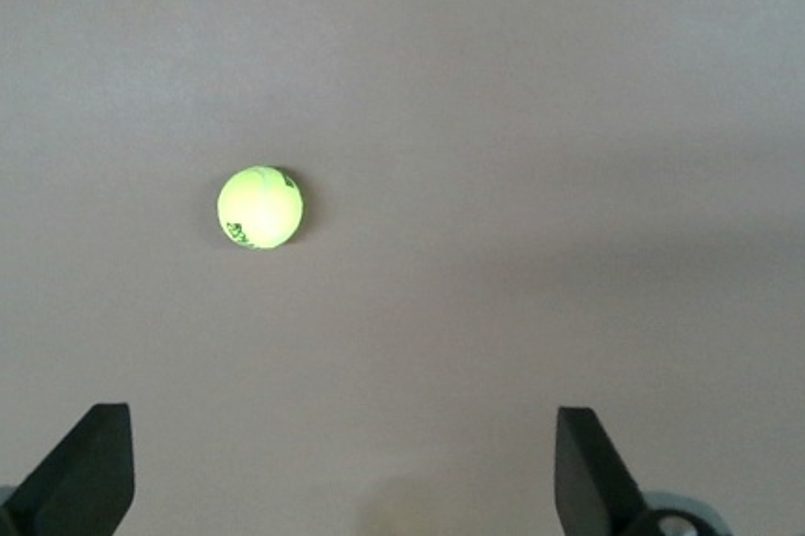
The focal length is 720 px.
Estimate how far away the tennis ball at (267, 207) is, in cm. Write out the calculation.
Real size ~ 6.7 cm
Endpoints: (218, 207), (302, 207)
Apparent size = 302 - 218 = 84 px
Depth = focal length * real size / apparent size = 720 * 6.7 / 84 = 57.4 cm
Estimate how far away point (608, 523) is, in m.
0.114
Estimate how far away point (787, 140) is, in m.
0.611
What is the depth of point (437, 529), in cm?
66.0
